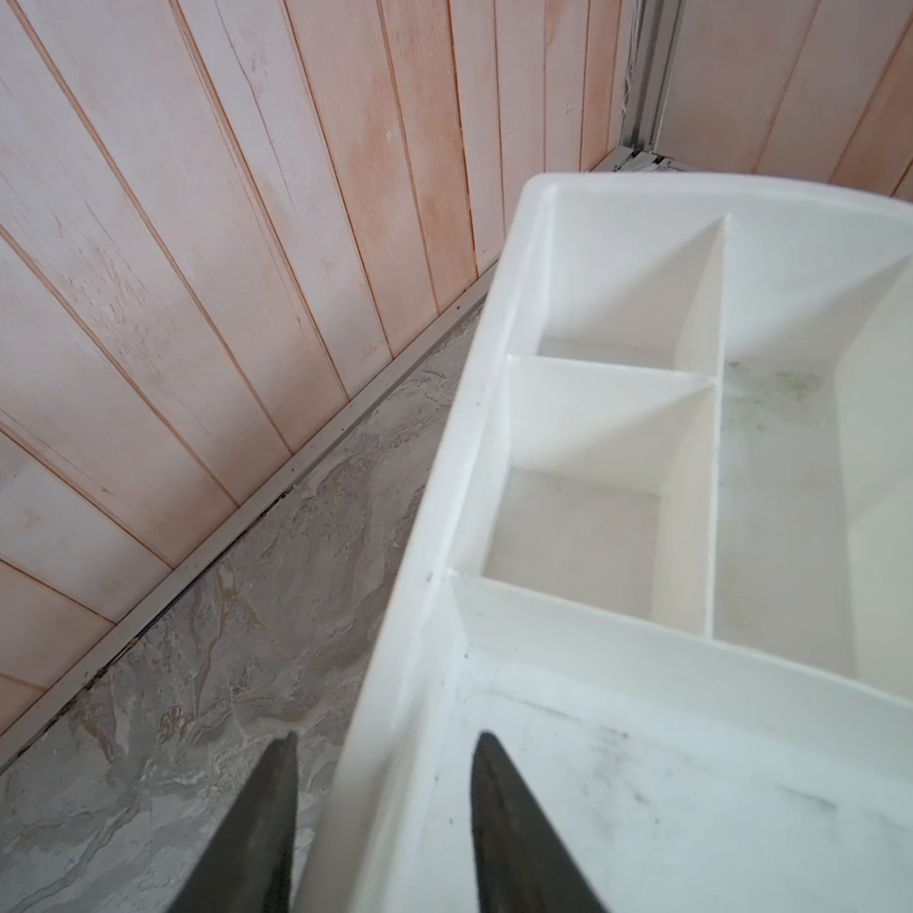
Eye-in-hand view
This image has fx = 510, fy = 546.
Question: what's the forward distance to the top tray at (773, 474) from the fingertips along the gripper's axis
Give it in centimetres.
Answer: 8.3

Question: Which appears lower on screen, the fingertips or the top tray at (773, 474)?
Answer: the fingertips

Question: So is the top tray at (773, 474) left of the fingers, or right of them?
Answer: right

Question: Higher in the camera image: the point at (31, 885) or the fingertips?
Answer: the fingertips

